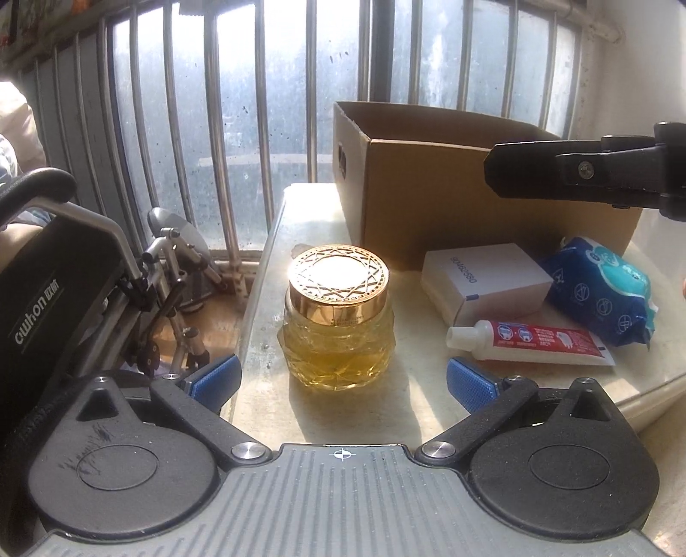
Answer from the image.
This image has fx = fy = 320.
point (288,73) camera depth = 23.9 in
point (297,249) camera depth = 11.7 in
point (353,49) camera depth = 22.8 in
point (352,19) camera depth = 20.9 in
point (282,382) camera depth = 7.3 in
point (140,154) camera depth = 27.9 in
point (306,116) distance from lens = 26.2 in
